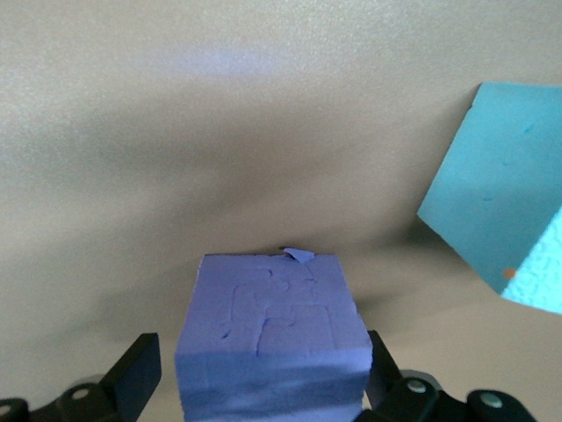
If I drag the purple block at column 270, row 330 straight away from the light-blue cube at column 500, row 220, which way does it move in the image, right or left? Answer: left
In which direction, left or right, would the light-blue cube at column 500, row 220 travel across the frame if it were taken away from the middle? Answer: right
